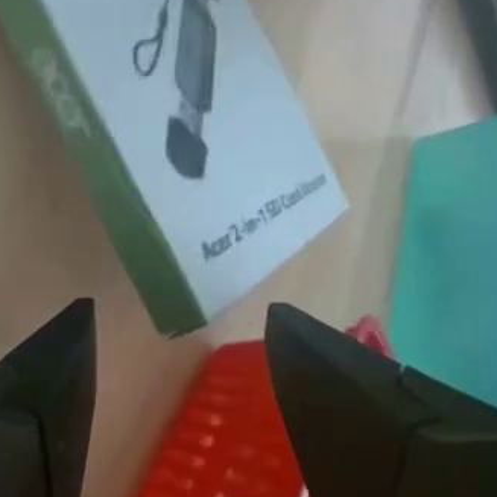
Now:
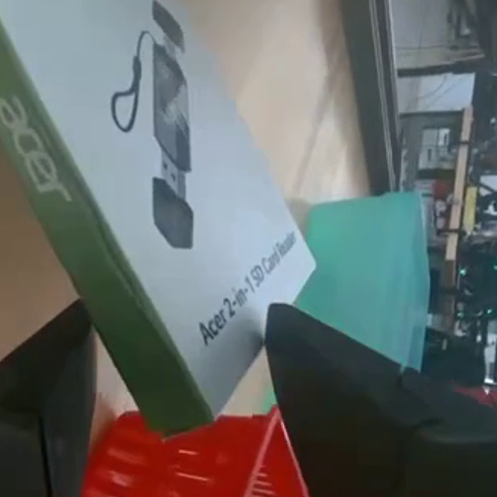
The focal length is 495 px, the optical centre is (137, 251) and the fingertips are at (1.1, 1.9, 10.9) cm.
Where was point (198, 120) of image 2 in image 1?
[224, 63]
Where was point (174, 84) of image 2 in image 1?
[201, 30]
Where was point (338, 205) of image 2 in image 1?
[446, 135]
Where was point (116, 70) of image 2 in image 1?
[140, 21]
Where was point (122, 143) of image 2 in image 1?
[141, 86]
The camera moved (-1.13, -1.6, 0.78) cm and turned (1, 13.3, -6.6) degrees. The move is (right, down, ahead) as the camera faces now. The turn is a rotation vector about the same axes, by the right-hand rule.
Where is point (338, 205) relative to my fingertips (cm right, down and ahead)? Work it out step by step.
Match in image 1: (446, 135)
Lens distortion: small, but the point shifts too little to triangulate reliably
Estimated depth ≈ 33.2 cm
Right of the camera = (x − centre x) × depth ÷ focal length = (338 − 137) × 33.2 ÷ 495 = 13.5 cm
Down from the camera = (y − centre y) × depth ÷ focal length = (205 − 251) × 33.2 ÷ 495 = -3.1 cm
From the fingertips = (right, down, depth) − fingertips = (13.5, -3.1, 33.2) − (1.1, 1.9, 10.9) = (12.4, -5.0, 22.3) cm
Between the fingers? no
